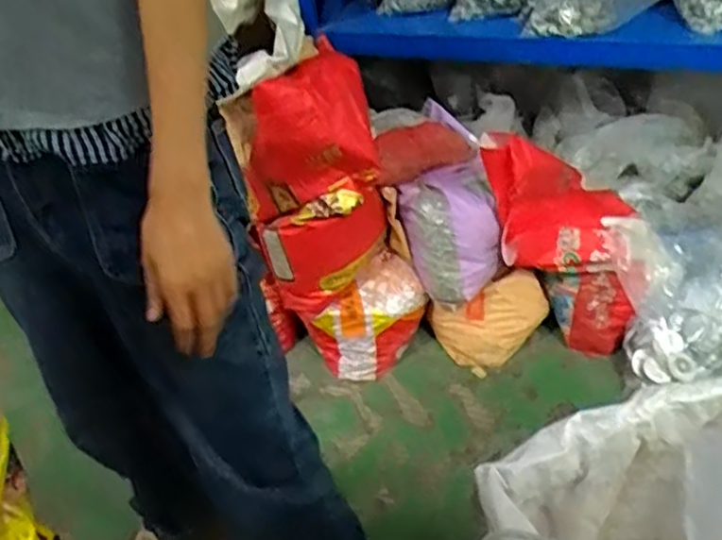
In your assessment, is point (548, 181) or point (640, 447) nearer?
point (640, 447)

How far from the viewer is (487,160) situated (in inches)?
53.07

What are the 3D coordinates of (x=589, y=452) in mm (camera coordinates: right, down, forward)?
(217, 174, 671)

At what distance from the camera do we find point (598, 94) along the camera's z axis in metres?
1.599

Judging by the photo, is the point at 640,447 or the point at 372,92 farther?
the point at 372,92

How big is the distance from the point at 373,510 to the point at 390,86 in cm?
95.8

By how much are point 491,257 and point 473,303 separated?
0.108m

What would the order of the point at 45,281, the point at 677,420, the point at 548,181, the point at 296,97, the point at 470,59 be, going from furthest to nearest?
the point at 470,59 > the point at 548,181 > the point at 296,97 > the point at 45,281 > the point at 677,420

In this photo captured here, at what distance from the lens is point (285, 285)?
4.955ft

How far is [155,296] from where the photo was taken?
0.574 m

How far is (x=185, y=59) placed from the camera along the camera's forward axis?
0.535m

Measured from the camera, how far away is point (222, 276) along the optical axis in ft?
1.904

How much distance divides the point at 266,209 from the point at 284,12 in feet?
1.237

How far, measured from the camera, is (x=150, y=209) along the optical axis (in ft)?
1.775

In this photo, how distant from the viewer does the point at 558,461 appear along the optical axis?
0.668 metres

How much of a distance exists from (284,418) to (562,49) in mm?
1045

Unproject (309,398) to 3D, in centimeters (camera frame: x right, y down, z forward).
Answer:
(-11.1, 27.7, 151.7)

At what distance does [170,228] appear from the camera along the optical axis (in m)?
0.535

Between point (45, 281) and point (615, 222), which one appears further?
point (615, 222)

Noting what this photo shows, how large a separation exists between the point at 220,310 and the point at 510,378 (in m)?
0.994

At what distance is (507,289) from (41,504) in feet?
3.187

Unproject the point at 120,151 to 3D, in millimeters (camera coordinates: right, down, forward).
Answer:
(-213, -105, 625)

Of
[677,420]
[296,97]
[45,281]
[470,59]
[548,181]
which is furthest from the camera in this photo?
[470,59]
